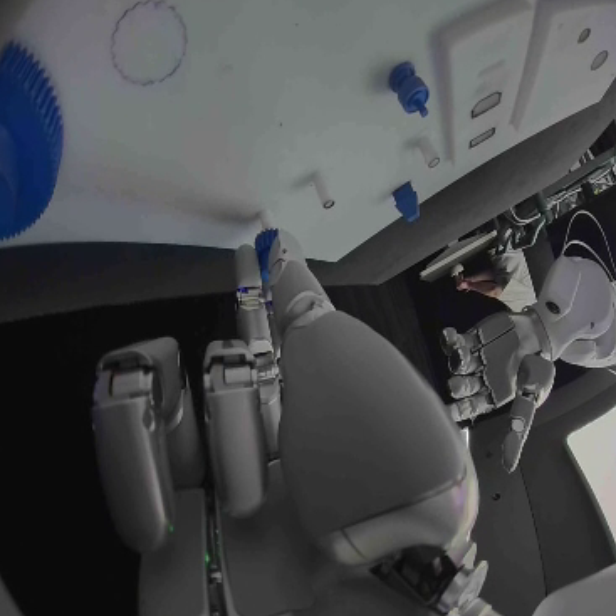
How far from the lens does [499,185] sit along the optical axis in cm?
24.9

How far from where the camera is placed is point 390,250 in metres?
0.370

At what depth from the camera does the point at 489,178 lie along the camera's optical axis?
22.0cm

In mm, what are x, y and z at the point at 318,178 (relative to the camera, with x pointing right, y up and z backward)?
(5, 63, -129)

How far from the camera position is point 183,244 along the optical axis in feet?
0.434

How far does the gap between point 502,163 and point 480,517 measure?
2247mm

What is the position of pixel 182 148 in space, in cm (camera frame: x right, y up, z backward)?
(-5.3, 5.3, -7.7)

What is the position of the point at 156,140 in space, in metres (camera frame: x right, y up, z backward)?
(-0.059, 0.052, -0.068)

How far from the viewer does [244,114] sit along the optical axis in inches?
3.04

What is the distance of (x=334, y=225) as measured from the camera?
20.2 centimetres

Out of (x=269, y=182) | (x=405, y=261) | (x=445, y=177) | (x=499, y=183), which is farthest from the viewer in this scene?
(x=405, y=261)

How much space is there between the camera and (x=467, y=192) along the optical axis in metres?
0.240

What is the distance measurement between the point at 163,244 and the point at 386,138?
148 mm

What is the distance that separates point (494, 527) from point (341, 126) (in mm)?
2255

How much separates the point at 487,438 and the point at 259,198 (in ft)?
10.544

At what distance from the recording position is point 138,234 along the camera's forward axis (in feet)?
0.339

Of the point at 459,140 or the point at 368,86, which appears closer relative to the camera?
the point at 368,86

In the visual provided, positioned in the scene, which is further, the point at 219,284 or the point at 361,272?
the point at 361,272

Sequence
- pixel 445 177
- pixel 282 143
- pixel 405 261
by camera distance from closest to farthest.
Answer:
pixel 282 143
pixel 445 177
pixel 405 261

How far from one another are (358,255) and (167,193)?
279 millimetres

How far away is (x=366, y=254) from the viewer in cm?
33.7

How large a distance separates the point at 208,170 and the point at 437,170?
0.601 ft

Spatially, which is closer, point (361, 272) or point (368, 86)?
point (368, 86)
